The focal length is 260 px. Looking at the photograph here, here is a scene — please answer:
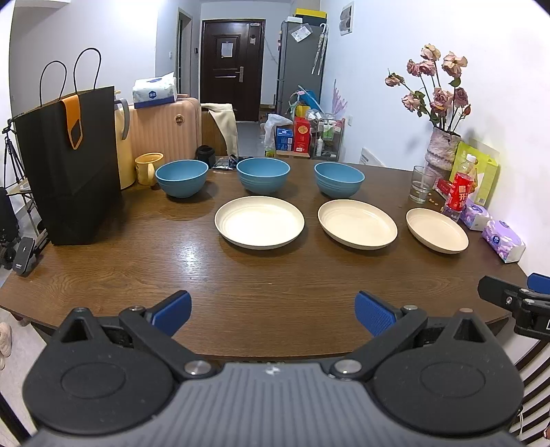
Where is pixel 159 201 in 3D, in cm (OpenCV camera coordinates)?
(-31.6, -7.6, 65.3)

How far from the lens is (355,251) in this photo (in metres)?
0.535

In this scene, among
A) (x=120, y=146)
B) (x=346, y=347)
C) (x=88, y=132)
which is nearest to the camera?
(x=346, y=347)

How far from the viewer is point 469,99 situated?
69.1 cm

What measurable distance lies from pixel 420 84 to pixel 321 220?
3.482 ft

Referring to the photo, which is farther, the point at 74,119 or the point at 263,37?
the point at 263,37

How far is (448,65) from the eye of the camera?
49.8 centimetres

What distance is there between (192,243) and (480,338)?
0.517 metres

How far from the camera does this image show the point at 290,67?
282.8cm

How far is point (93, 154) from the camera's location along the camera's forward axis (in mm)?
471

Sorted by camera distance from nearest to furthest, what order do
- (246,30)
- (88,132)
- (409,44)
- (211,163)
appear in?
(88,132) → (211,163) → (409,44) → (246,30)

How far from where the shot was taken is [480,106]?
2.110 feet

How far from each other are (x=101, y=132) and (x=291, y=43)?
3.060 m

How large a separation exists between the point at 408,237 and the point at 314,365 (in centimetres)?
62.3

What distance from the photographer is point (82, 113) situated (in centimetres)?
39.3

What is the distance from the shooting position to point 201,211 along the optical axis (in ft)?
2.041

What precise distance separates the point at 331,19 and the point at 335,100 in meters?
1.210

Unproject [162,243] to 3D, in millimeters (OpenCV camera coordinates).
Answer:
(-240, 30, 512)

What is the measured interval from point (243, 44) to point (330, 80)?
259.6cm

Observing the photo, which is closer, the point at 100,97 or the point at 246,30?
the point at 100,97

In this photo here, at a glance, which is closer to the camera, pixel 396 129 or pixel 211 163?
pixel 211 163

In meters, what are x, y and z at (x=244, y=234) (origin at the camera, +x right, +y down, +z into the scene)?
(-0.064, 0.011, 0.550)

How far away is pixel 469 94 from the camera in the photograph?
684 mm
